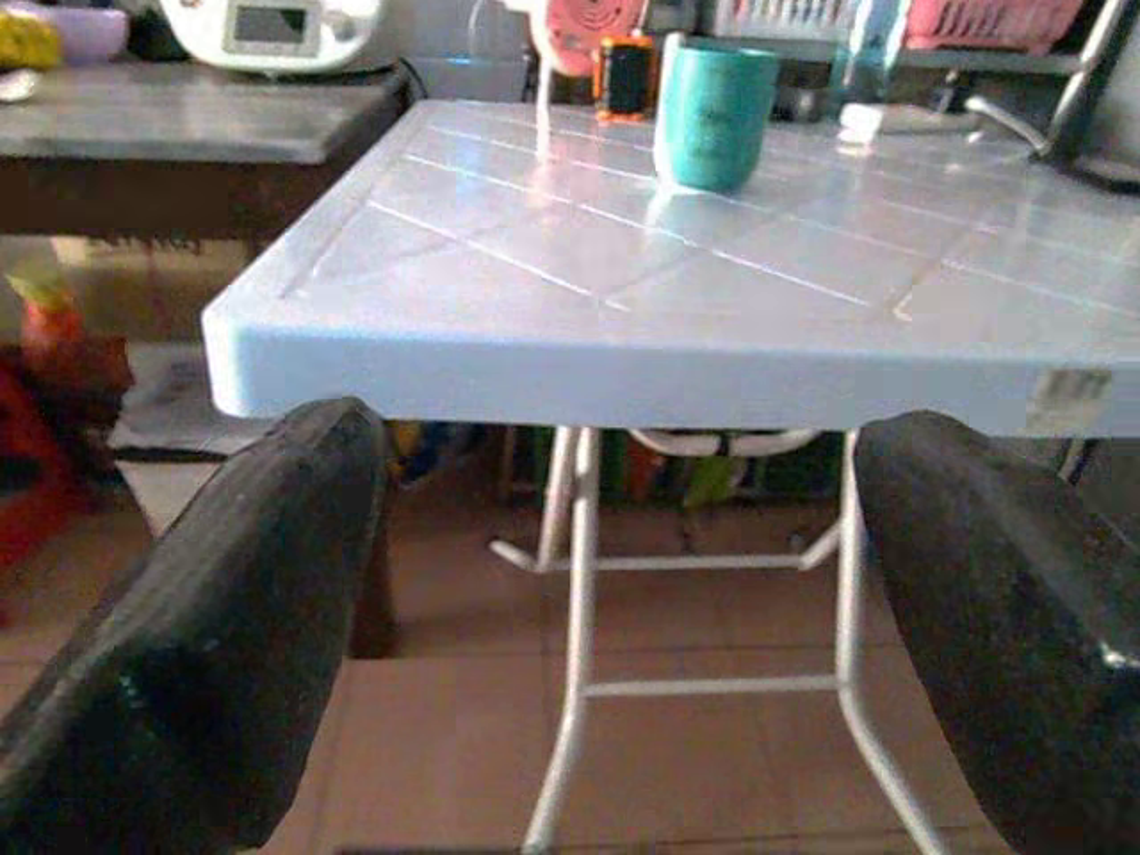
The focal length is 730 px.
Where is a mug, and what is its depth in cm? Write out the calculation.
Pixel: (718, 89)
Opposite edges: (659, 106), (764, 125)
Span in pixels = sqrt((764 - 659)**2 + (125 - 106)**2) = 107 px
True span ~ 7.4 cm
Depth = focal length * true span / span in pixels = 730 * 7.4 / 107 = 50.5 cm
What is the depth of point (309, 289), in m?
0.33
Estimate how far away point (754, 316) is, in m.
0.33
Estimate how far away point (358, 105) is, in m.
0.81
